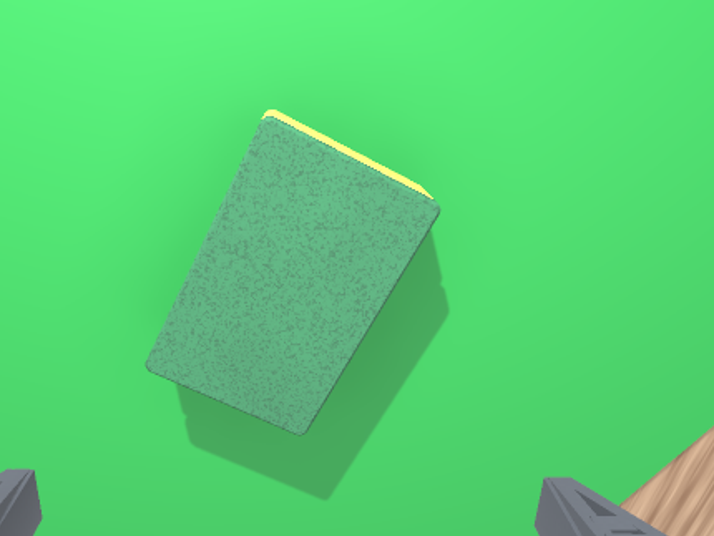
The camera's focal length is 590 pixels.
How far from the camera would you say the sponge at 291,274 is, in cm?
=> Looking through the camera, the sponge at 291,274 is about 17.5 centimeters away.
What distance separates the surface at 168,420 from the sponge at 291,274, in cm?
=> distance from the surface at 168,420 to the sponge at 291,274 is roughly 8.8 centimeters
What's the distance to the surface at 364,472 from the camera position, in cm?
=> In camera coordinates, the surface at 364,472 has a depth of 23.5 centimeters.
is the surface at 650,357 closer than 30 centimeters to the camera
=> Yes
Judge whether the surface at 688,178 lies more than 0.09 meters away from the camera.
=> Yes
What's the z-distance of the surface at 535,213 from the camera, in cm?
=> Seen from the camera, the surface at 535,213 lies at a depth of 20.5 centimeters.
